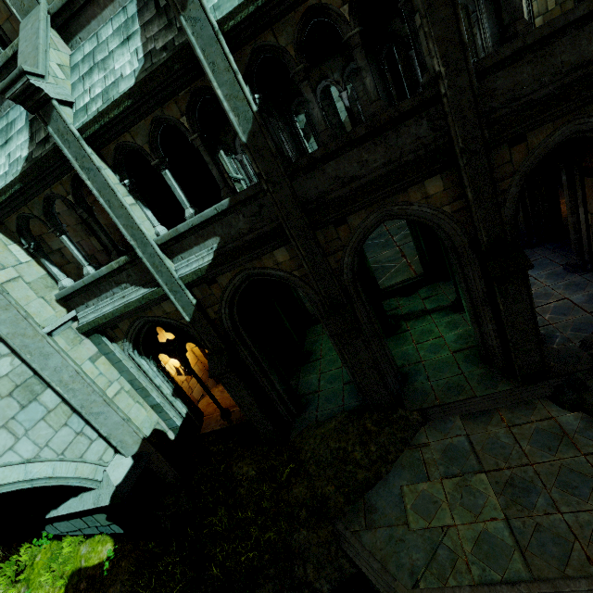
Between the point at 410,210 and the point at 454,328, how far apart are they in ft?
15.7

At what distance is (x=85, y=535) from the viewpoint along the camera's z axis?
311 inches

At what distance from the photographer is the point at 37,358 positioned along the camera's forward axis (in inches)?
257

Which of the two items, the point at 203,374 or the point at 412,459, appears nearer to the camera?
the point at 412,459

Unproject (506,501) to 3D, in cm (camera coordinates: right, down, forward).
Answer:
(359, 351, 507)

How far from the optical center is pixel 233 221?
6.16 metres

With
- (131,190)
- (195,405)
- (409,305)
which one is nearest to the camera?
(131,190)

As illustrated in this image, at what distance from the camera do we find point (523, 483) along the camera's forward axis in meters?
5.17

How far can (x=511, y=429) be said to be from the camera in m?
6.00

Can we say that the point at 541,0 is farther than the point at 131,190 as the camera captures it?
Yes

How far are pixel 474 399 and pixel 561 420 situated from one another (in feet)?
4.76

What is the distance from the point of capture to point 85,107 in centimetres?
555

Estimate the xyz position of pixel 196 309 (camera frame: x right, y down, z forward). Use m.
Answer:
(-2.32, 0.29, 6.90)

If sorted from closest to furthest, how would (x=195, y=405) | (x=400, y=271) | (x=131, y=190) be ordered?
(x=131, y=190) < (x=195, y=405) < (x=400, y=271)

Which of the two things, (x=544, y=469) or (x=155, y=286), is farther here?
(x=155, y=286)

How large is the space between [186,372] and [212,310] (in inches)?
182

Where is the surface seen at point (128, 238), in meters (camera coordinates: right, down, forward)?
(-3.58, -1.23, 6.31)

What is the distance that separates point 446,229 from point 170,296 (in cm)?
609

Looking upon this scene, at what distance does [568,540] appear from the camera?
4.34m

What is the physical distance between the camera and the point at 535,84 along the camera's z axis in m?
4.60

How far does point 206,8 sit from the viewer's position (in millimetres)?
4465

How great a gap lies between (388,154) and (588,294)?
6816 millimetres

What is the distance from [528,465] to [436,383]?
7.90 feet
